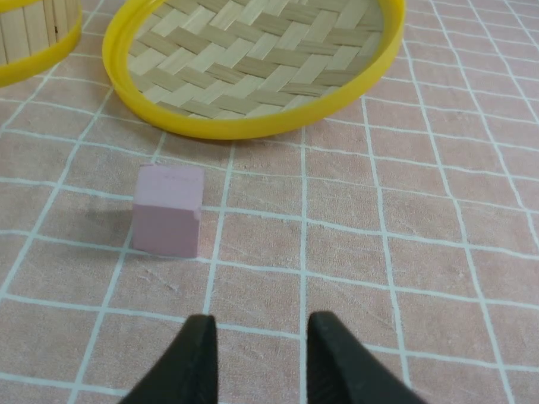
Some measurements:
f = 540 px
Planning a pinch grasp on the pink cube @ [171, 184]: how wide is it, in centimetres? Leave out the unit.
3.3

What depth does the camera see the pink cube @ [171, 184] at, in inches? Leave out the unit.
10.9

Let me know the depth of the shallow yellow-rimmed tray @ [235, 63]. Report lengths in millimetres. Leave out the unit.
420

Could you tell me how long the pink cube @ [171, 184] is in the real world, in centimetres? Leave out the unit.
4.7

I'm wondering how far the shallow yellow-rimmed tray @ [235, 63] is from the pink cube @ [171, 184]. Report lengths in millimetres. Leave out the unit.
178

